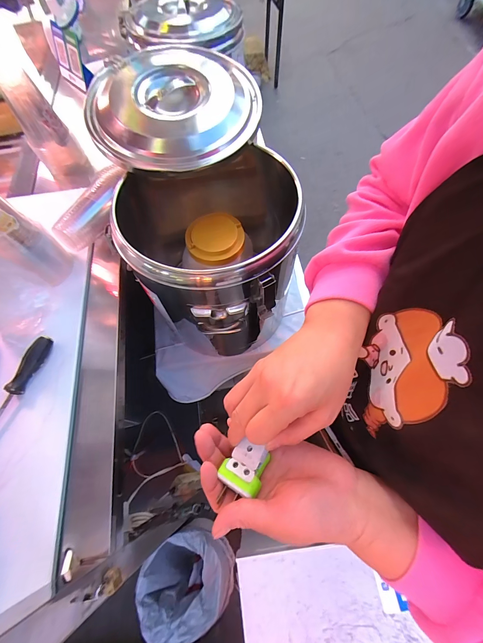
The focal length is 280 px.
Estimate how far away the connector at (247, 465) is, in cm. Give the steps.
Endpoints: (261, 445), (242, 497)
True span ~ 5.2 cm
Span in pixels = sqrt((261 - 242)**2 + (497 - 445)**2) = 55 px
Distance = focal length * true span / span in pixels = 280 * 5.2 / 55 = 26.5 cm
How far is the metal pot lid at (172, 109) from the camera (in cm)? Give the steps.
Endpoints: (84, 108), (262, 108)
True span ~ 32.5 cm
Span in pixels = 262 - 84 = 178 px
Distance = focal length * true span / span in pixels = 280 * 32.5 / 178 = 51.1 cm
